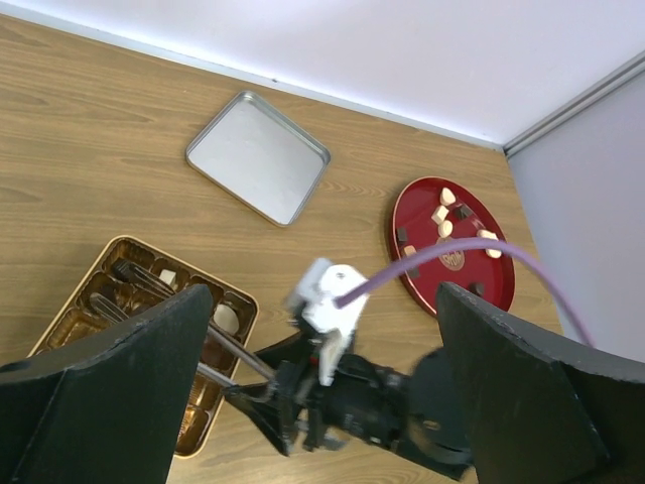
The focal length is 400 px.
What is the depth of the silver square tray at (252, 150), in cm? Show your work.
Real size ≈ 18.8 cm
Edge pixels: (211, 121), (311, 191)
Apparent size = √((311 − 211)² + (191 − 121)²) = 122 px
Distance = focal length × real size ÷ apparent size = 400 × 18.8 ÷ 122 = 61.6 cm
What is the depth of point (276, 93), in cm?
69.4
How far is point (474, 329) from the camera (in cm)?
11.2
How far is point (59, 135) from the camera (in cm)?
48.8
